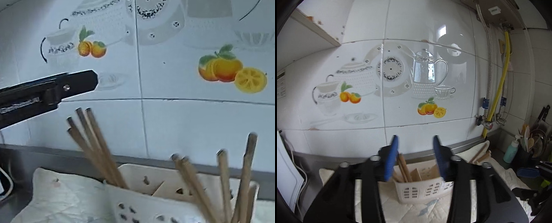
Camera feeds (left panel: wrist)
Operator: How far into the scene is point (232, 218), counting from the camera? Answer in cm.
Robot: 25.2 cm.
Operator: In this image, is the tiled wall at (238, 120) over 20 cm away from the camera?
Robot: Yes.
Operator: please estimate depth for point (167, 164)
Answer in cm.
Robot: 43.9 cm.
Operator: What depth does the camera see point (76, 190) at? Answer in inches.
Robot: 20.8 in.
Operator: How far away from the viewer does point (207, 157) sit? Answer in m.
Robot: 0.411 m.
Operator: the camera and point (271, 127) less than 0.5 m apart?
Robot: Yes.
